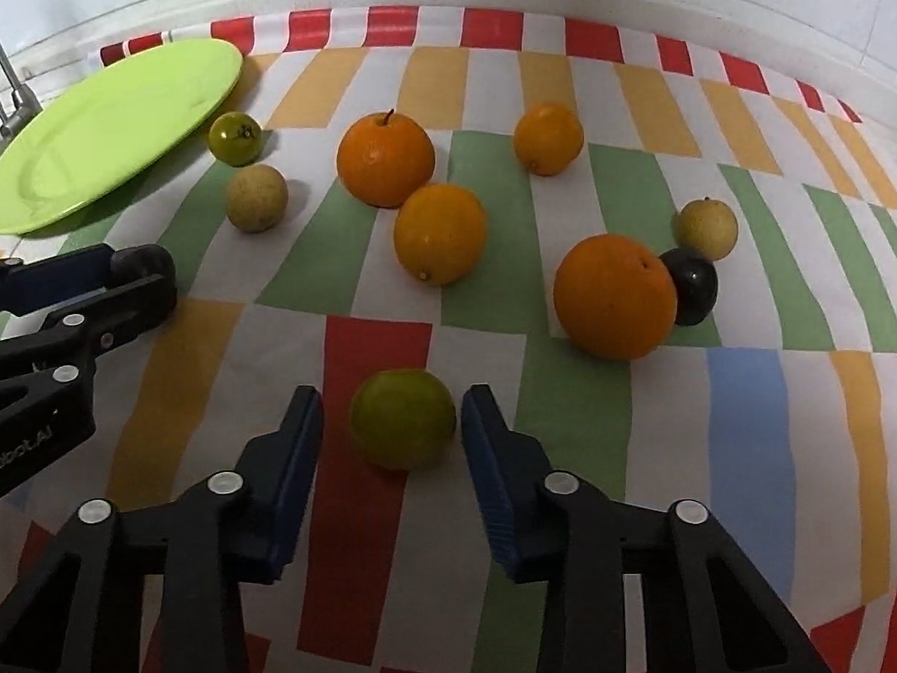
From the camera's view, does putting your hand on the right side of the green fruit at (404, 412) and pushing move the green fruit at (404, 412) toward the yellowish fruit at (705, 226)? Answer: no
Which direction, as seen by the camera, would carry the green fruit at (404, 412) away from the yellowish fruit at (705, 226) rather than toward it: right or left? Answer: left
